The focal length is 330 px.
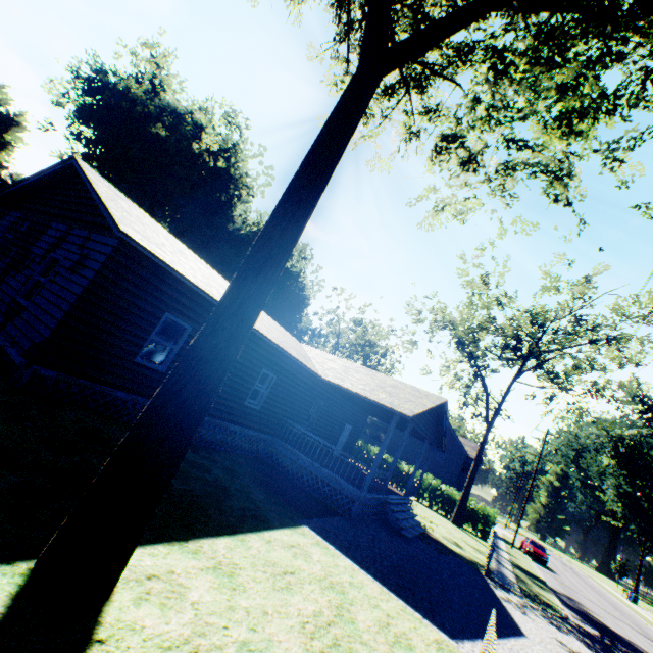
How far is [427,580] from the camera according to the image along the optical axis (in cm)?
1025

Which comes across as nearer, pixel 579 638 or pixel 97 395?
pixel 97 395

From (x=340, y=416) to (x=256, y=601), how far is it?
1545 centimetres

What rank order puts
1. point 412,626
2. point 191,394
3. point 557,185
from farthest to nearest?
point 557,185 → point 412,626 → point 191,394

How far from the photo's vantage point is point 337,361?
19734 millimetres

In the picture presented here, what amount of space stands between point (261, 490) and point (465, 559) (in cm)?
1220

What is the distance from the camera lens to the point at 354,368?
18984 mm

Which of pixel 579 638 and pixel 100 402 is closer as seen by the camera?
pixel 100 402

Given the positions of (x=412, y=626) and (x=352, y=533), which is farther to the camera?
(x=352, y=533)

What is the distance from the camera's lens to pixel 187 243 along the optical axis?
151 feet

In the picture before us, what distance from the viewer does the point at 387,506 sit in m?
14.8

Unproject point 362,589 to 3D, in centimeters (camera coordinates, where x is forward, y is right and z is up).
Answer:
(744, 83, -599)

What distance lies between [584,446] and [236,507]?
98.0 m

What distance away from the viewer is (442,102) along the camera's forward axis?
1368 centimetres

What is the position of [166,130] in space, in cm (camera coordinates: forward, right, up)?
(4103, -2007, 2468)

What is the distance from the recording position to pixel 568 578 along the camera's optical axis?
31812 millimetres

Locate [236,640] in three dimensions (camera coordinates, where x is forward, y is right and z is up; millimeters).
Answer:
(4238, -1172, -4073)

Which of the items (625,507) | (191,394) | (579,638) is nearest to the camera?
(191,394)

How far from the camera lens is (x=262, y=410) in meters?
14.2

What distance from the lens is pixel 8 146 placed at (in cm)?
5172

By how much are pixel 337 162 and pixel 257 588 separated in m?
7.39

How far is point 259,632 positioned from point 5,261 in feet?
43.4

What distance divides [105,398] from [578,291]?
95.8ft
